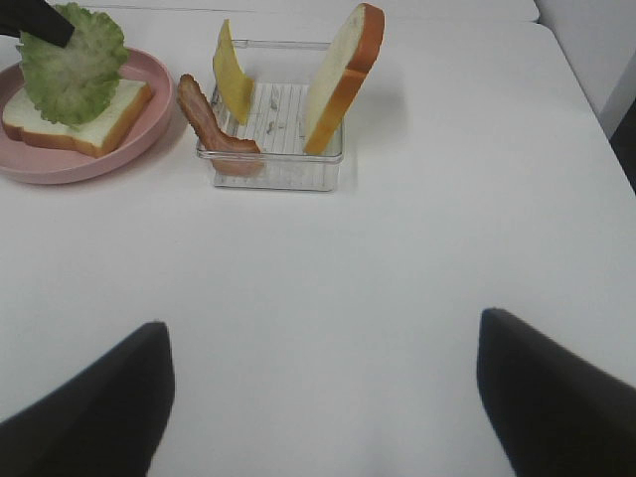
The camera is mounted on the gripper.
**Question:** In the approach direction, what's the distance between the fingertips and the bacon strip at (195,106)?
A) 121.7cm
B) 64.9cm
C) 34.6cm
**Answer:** C)

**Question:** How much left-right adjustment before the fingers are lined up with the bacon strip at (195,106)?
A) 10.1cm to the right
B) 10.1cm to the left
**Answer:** B)

